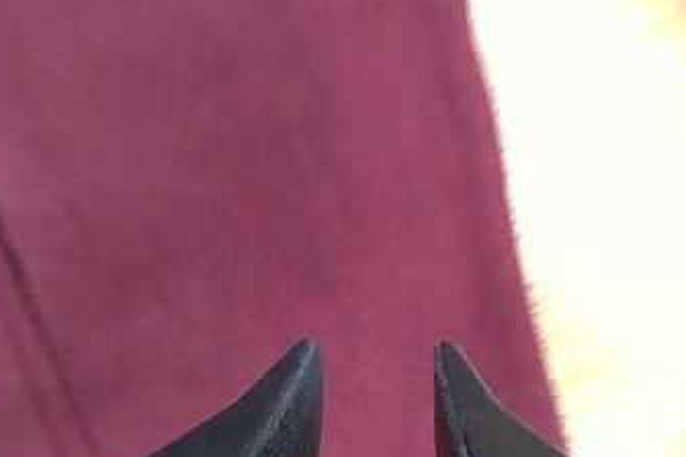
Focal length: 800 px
To center on the maroon cloth near (117, 105), the arm must translate left.
Depth-wise, along the approach, the maroon cloth near (117, 105) lies in front of the fingers by 72 millimeters.
